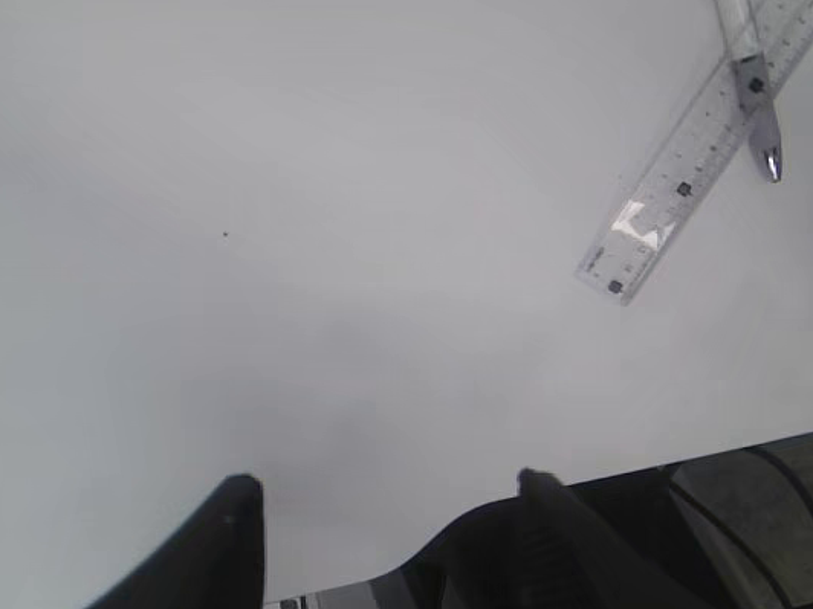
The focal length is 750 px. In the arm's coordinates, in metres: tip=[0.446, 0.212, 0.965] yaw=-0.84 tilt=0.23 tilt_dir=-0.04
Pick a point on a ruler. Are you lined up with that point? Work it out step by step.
Ruler: at (714, 127)
Going straight down, the gripper lands at: (308, 311)
Offset right in the image ~ 0.176 m
Offset up in the image ~ 0.076 m
Image right, in the arm's axes = (cos(yaw), sin(yaw)) = (cos(-0.84), sin(-0.84)) = (0.667, -0.745)
Image up, in the arm's axes = (-sin(yaw), cos(yaw)) = (0.745, 0.667)
Move = offset right * image right + offset up * image up = 0.176 * (0.667, -0.745) + 0.076 * (0.745, 0.667) = (0.174, -0.080) m
Target = tip + move = (0.446, 0.212) + (0.174, -0.080) = (0.620, 0.132) m
Distance to move = sqrt(0.174**2 + (-0.080)**2) = 0.192 m
Lined up (within 0.02 m)? 0.192 >= 0.02, so no
